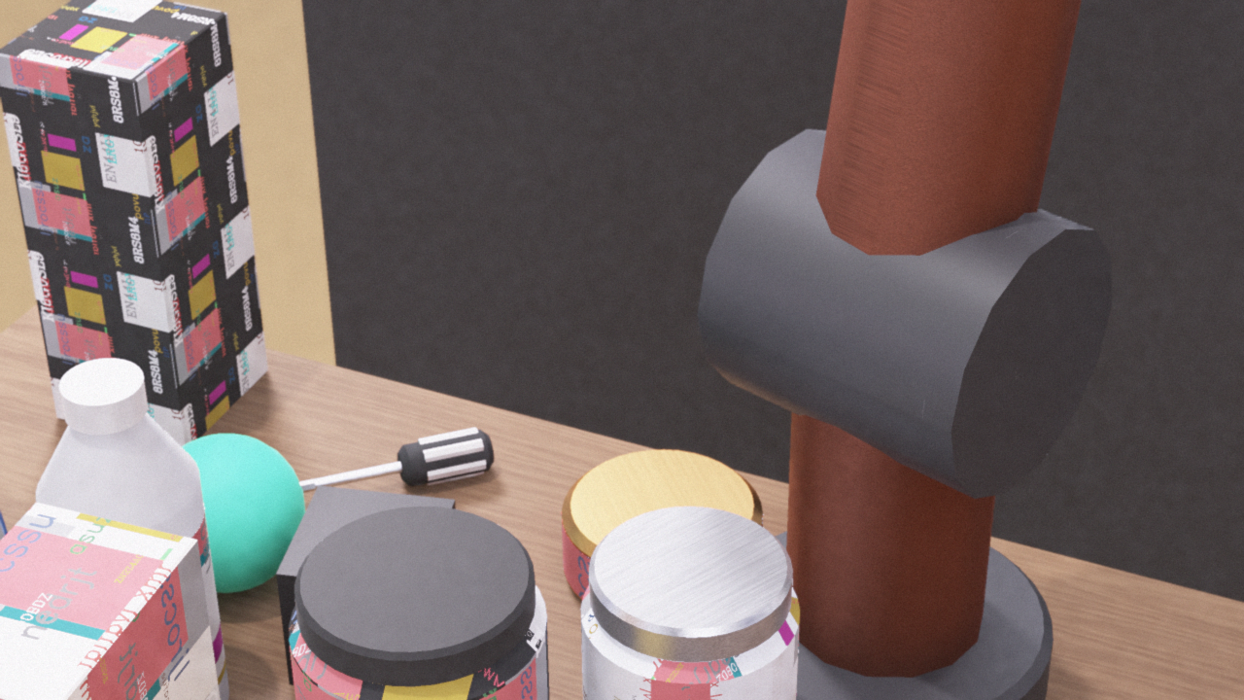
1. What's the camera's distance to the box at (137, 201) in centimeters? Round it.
99cm
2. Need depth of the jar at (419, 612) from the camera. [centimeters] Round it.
76cm
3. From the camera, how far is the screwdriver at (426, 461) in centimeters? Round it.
103cm
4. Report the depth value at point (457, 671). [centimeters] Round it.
75cm
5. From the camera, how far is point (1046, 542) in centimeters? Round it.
134cm
